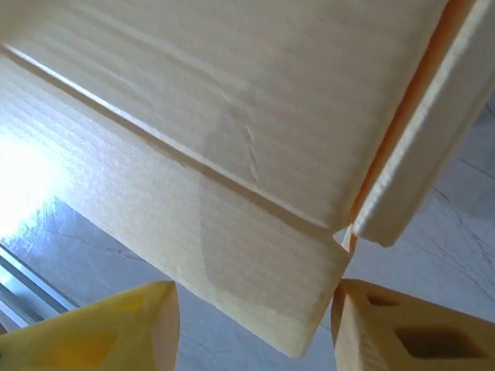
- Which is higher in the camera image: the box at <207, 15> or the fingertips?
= the box at <207, 15>
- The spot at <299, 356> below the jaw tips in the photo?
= yes
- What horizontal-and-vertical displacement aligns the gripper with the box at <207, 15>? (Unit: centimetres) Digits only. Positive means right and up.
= [-0.8, 5.9]
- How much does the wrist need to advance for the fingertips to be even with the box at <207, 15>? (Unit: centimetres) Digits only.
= 0.6
